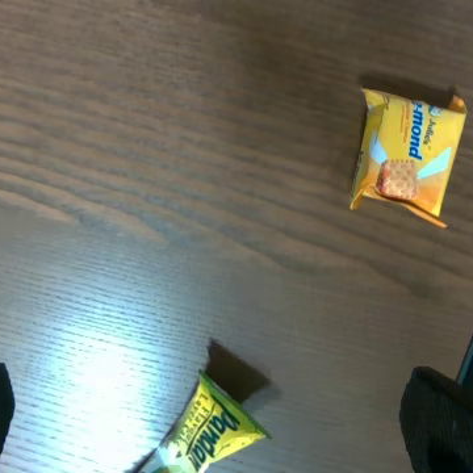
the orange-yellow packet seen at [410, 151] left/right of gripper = right
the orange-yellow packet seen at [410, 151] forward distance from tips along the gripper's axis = 0.167 metres
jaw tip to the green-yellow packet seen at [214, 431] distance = 0.174 metres
